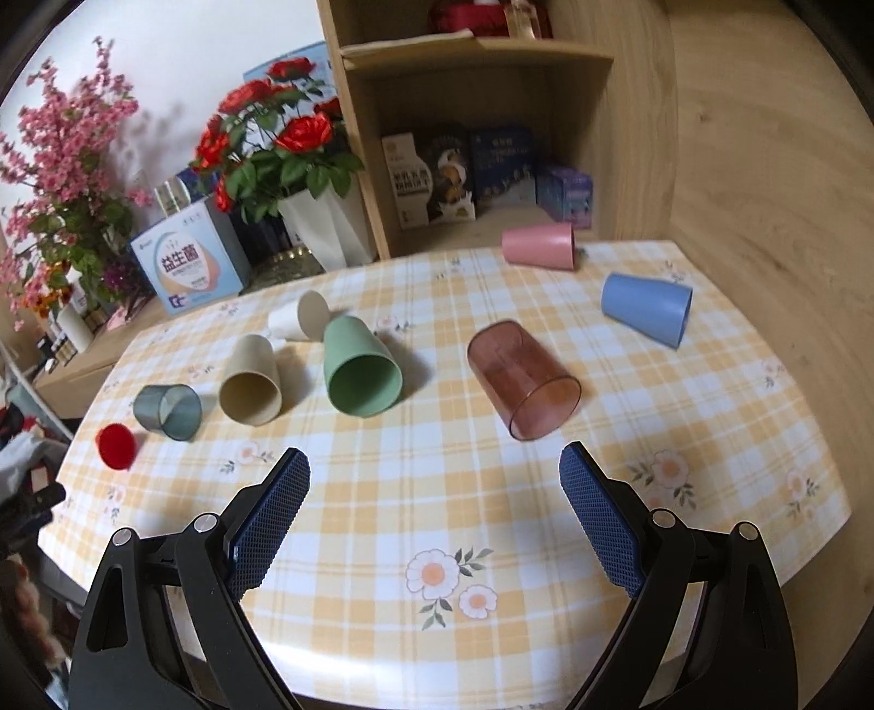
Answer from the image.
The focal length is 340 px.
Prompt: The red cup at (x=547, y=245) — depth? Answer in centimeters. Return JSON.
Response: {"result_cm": 44.2}

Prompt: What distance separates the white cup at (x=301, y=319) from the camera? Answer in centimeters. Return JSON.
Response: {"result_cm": 39.6}

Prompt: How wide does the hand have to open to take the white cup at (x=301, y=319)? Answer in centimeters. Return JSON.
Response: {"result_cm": 5.4}

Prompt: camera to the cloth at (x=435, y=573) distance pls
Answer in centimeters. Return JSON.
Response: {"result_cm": 21.0}

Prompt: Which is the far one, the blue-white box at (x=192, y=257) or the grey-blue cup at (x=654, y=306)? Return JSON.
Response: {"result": "blue-white box"}

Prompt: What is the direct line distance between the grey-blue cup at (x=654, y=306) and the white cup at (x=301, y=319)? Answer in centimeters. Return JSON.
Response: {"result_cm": 41.4}

